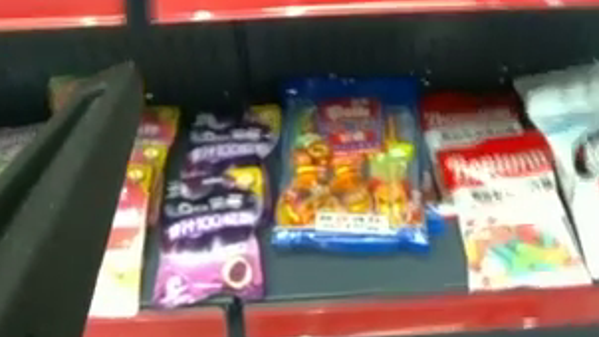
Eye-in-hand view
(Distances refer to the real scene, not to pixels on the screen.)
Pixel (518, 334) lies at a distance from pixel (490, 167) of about 448 millimeters.
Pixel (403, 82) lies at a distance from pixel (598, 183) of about 257 millimeters.
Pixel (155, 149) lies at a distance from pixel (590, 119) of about 499 millimeters.
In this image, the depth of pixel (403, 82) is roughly 792 millimeters.
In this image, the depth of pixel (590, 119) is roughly 709 millimeters.
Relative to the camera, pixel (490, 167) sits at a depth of 685 millimeters.
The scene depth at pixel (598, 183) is 670 millimeters.
